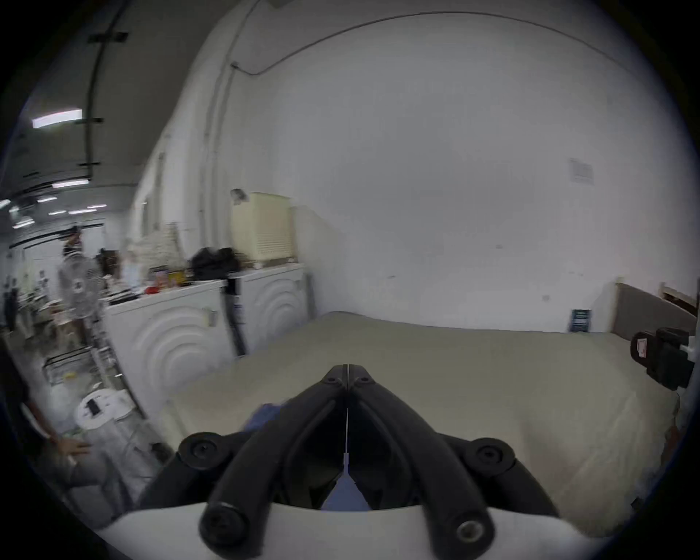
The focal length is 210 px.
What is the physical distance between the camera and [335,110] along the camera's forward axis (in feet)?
3.913

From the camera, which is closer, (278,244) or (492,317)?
(492,317)

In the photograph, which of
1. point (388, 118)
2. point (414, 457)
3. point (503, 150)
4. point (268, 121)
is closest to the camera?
point (414, 457)

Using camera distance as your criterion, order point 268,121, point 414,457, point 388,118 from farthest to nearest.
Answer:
point 268,121
point 388,118
point 414,457

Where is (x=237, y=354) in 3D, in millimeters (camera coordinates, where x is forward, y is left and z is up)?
(884, 559, -363)

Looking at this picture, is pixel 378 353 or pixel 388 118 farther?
pixel 388 118

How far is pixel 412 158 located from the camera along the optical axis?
3.484 ft

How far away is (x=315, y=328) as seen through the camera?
1.130m

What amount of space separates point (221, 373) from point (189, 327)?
0.752ft

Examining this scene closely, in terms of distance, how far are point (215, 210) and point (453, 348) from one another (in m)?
1.986

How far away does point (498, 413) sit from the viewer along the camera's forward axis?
0.403 m

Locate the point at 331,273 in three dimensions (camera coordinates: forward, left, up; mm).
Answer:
(1445, 136, 53)

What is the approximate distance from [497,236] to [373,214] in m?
0.742

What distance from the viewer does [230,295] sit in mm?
913

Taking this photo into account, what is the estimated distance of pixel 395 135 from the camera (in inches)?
42.14

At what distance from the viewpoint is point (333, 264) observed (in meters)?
1.423

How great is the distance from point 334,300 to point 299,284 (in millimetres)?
287

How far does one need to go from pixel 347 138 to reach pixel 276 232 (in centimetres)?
81.6

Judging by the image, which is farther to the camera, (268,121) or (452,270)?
(268,121)

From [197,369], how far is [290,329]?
63.2 centimetres

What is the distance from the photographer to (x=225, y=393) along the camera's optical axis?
1.798 ft

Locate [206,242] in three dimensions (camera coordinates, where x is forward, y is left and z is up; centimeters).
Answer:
(144.7, 120.5, 32.6)

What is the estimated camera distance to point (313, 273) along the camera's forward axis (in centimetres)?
151.2
